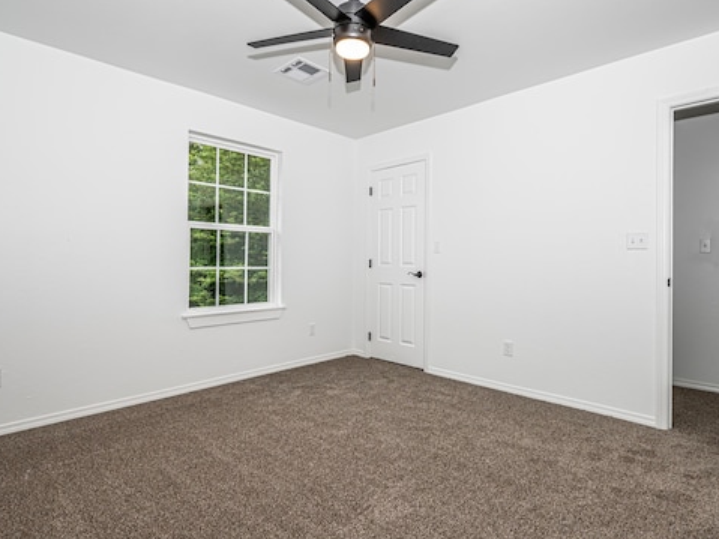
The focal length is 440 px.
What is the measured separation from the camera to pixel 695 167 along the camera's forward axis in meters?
3.65

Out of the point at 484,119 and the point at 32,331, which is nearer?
the point at 32,331

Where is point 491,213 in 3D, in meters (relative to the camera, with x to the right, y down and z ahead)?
(1.11, -0.47, 3.69)

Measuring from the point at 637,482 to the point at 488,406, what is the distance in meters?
1.17

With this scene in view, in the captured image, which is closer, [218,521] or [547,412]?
[218,521]

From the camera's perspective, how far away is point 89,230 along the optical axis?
3025 millimetres

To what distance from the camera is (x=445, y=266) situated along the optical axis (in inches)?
159

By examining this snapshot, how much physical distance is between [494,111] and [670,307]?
196 cm

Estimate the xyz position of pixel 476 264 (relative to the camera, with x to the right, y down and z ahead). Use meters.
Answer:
(1.01, -0.05, 3.80)

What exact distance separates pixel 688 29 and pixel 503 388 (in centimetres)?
273

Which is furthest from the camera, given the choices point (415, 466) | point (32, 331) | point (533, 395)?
point (533, 395)

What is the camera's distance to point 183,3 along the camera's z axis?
2.32 meters

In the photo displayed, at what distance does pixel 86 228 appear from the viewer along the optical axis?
3.01 m

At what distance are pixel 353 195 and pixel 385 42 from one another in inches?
109

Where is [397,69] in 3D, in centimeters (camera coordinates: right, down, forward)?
(27, -143, 310)

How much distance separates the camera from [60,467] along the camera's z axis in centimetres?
232

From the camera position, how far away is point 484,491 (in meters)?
2.09

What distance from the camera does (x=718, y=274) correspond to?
3.58 m

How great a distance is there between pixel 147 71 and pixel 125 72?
0.16 m

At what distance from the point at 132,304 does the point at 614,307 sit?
11.2 ft

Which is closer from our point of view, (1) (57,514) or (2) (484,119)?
(1) (57,514)

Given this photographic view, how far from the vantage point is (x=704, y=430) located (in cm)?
280

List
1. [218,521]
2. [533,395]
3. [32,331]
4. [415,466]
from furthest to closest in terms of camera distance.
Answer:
1. [533,395]
2. [32,331]
3. [415,466]
4. [218,521]
